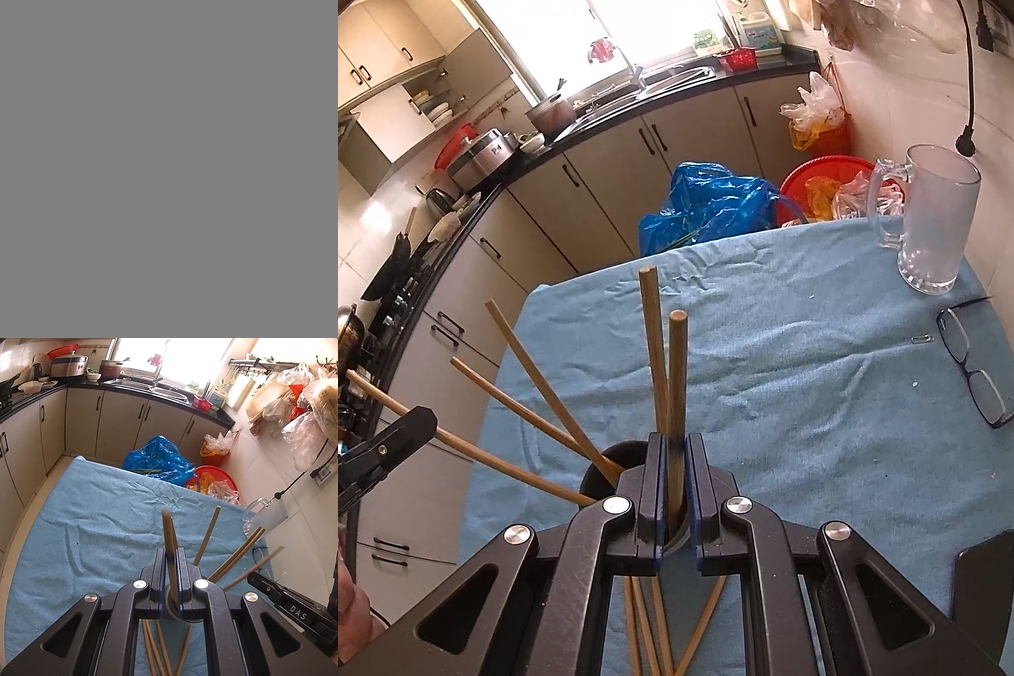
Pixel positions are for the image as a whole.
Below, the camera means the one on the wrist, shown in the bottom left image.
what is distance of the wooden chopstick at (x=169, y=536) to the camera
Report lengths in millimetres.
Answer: Approximately 122 mm.
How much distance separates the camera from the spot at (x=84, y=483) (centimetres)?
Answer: Approximately 38.1 cm.
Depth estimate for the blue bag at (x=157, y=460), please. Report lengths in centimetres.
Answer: Approximately 78.2 cm.
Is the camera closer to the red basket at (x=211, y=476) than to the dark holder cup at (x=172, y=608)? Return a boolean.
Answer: False
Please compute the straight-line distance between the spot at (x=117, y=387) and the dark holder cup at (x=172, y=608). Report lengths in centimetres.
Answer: Approximately 133.0 cm.
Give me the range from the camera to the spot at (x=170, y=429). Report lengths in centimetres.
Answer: Approximately 120.2 cm.
